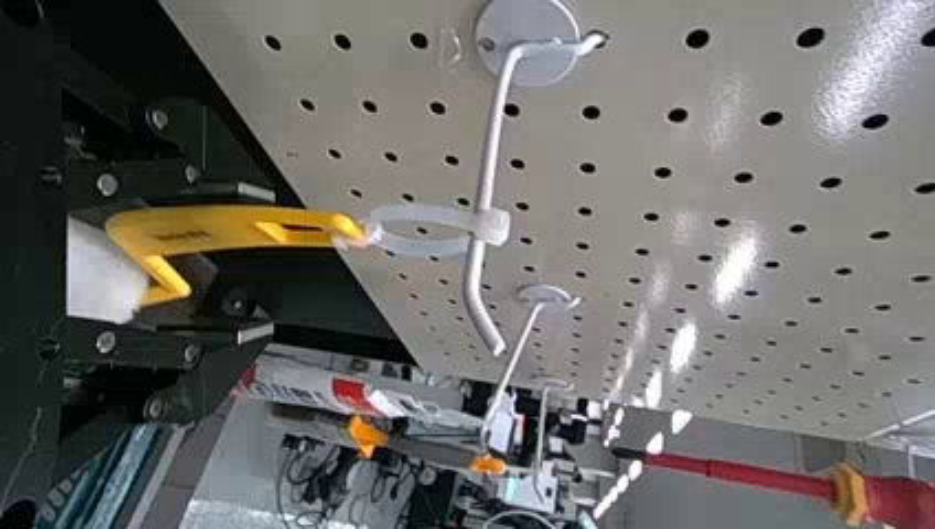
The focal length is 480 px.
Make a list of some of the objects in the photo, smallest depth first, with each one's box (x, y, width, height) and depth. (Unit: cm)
metal pegboard hook: [463, 0, 143, 357]; 14.7 cm
white pegboard: [163, 0, 772, 439]; 19.0 cm
metal pegboard hook: [481, 284, 99, 168]; 29.7 cm
metal pegboard hook: [531, 377, 45, 126]; 44.1 cm

